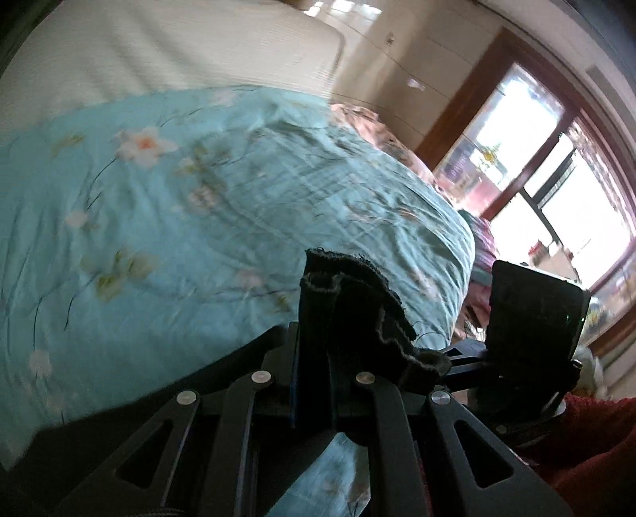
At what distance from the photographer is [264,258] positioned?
297 mm

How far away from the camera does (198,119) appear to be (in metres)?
0.401

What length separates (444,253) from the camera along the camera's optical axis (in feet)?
1.526

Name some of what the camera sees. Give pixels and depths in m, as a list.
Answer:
- teal floral bedspread [159, 223]: 0.259 m

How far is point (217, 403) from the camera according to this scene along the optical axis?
6.9 centimetres

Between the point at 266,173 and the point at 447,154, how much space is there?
203.4cm

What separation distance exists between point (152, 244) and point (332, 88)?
3.073 ft

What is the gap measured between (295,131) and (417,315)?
48.7 centimetres

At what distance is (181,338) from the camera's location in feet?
0.633

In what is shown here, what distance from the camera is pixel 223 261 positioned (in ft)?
0.889

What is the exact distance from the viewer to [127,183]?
0.261 meters

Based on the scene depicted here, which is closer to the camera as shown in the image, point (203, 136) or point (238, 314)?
point (238, 314)

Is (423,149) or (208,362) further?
(423,149)

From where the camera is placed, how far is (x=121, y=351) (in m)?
0.161

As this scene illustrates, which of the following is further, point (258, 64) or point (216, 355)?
point (258, 64)

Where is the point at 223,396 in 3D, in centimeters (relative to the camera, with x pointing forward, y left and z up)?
(7.3, 3.1, -4.5)

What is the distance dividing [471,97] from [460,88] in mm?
121

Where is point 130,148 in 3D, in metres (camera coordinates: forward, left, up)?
(0.287, 0.303, 0.196)
